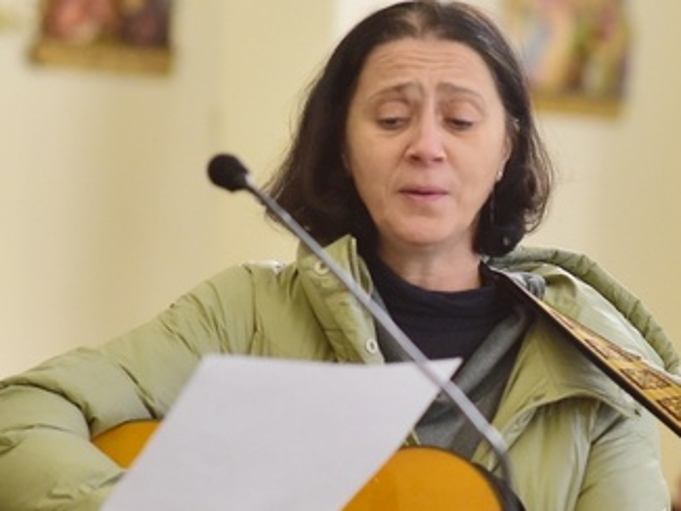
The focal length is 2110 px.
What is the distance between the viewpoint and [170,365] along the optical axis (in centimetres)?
305

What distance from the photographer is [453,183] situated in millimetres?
3077

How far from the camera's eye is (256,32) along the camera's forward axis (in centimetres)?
916

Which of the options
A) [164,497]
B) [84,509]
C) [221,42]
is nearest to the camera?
[164,497]

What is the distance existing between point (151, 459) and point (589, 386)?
87 cm

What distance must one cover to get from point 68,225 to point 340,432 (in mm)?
7890

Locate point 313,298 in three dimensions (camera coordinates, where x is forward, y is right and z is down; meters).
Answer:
(3.04, -0.04, 0.06)

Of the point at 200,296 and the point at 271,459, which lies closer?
the point at 271,459

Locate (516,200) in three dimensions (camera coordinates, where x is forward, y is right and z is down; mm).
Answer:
(3272, 272, -86)

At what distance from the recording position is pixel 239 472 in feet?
7.66

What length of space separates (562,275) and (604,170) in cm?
866

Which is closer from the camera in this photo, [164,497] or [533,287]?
[164,497]

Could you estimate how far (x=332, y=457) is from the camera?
2.40m

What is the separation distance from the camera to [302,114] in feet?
10.8

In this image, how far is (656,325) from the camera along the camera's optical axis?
3.22 m

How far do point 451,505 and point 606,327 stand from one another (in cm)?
38

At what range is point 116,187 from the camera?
10.3m

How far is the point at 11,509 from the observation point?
2.84 m

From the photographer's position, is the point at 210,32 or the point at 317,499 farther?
the point at 210,32

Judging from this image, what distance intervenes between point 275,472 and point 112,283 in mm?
7986

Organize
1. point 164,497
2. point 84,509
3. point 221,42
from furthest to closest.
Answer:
point 221,42, point 84,509, point 164,497

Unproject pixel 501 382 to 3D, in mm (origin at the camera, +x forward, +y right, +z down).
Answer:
(2996, 230, 180)

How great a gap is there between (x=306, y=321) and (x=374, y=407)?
70cm
